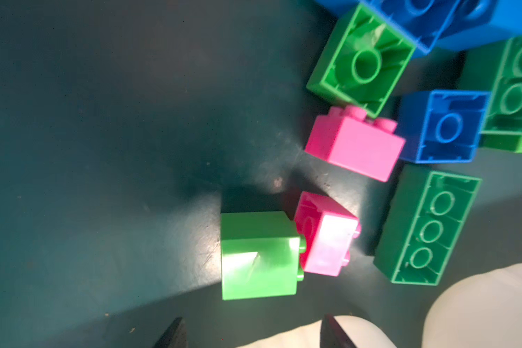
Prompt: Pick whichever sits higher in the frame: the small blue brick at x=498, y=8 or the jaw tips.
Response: the small blue brick at x=498, y=8

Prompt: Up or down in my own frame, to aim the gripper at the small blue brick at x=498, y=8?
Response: up

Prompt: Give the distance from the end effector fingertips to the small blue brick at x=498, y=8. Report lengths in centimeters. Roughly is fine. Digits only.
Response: 15

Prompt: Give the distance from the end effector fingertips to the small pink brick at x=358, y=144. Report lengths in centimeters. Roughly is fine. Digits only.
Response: 8

